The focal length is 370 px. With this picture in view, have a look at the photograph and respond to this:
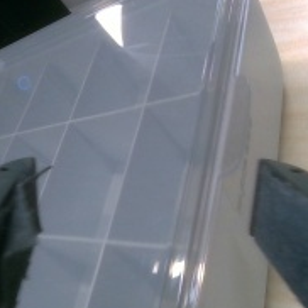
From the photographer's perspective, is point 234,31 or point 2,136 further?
point 2,136

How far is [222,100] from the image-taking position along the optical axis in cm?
15.7

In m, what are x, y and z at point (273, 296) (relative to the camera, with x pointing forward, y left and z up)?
(0.184, -0.057, -0.069)

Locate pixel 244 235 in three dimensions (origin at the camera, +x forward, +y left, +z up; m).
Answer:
(0.165, -0.039, -0.036)

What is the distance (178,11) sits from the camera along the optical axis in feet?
0.79

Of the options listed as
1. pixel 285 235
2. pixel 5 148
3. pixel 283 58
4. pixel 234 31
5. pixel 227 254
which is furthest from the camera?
pixel 5 148

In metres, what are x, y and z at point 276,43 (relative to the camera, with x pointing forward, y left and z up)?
(0.262, -0.082, 0.075)

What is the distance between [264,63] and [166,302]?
13.8 cm

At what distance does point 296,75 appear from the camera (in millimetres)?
240

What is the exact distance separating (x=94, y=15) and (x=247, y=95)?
0.531 ft

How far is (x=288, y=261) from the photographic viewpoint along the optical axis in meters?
0.09

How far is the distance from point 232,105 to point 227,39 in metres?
0.04

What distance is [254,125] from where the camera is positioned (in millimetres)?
181

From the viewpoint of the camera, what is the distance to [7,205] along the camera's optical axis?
7.7 centimetres

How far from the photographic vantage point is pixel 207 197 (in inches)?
5.36

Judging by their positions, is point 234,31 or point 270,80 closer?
point 234,31

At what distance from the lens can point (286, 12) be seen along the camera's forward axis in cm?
27.0

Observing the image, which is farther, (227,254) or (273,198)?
(227,254)

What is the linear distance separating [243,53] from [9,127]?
21.7 centimetres

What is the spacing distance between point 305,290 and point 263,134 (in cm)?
11.6

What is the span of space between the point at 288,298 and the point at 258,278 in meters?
0.02

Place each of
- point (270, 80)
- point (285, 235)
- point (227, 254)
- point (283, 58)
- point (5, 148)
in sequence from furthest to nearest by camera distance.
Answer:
1. point (5, 148)
2. point (283, 58)
3. point (270, 80)
4. point (227, 254)
5. point (285, 235)

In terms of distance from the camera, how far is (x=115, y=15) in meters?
0.27
